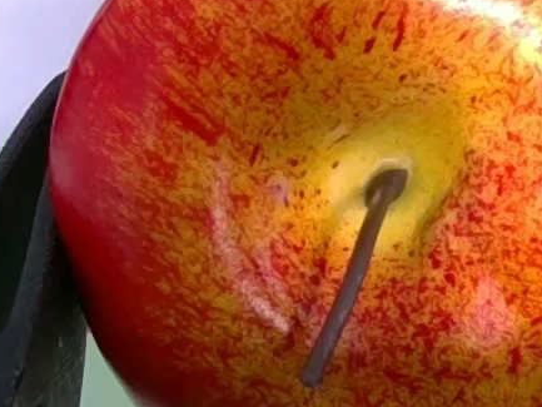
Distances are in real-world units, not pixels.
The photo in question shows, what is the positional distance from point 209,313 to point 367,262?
0.052ft

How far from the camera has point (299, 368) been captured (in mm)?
79

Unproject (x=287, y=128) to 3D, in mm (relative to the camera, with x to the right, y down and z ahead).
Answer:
(2, -7, 75)

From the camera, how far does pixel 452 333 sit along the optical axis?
7.6 cm

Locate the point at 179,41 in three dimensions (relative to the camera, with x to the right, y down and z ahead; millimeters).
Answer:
(-8, -15, 75)

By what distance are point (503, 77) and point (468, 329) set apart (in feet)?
0.077

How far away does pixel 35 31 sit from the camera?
39.5cm

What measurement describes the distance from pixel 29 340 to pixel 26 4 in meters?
0.355

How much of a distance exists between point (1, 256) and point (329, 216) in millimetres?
39

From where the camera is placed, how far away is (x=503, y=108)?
7.3 cm

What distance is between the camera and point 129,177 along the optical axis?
0.256 ft

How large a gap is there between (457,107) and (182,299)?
3.2 cm

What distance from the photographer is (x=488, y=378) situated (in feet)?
0.253

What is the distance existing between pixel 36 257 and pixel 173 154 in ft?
0.064

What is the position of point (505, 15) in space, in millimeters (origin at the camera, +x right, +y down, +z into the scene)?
(21, -17, 72)

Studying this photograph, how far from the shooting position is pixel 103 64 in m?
0.079

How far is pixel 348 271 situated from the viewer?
7.6 centimetres

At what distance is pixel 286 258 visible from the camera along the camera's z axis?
0.077m
